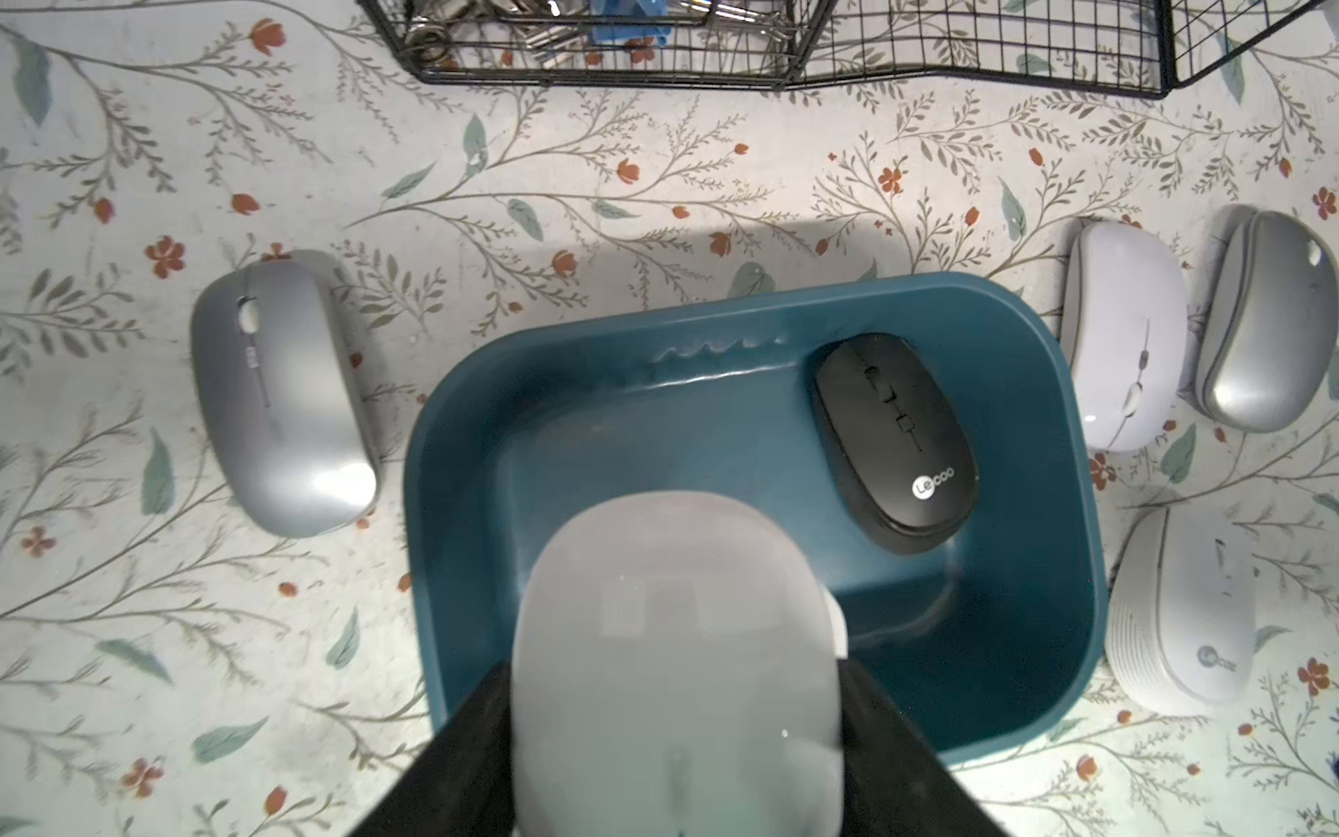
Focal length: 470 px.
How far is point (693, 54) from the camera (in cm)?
23.6
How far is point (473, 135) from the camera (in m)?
0.23
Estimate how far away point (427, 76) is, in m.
0.22
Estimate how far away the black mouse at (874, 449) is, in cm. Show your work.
Actual span ~ 6.0 cm
Edges: (828, 468), (956, 417)
Apparent span = sqrt((956 - 828)**2 + (468 - 417)**2) = 138 px
Depth = focal length * actual span / apparent span = 470 * 6.0 / 138 = 20.4 cm
